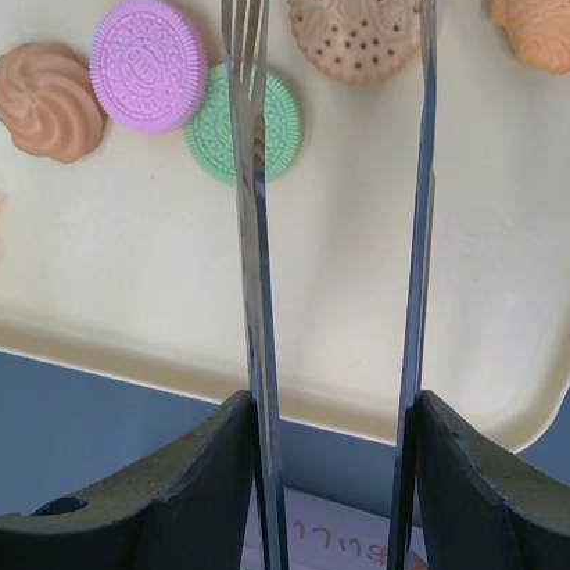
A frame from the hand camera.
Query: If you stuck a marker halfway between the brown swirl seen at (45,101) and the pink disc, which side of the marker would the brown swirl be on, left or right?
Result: left
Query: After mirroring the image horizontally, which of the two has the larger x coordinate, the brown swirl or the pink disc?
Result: the brown swirl
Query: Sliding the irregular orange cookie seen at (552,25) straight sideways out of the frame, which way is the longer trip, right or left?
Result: left
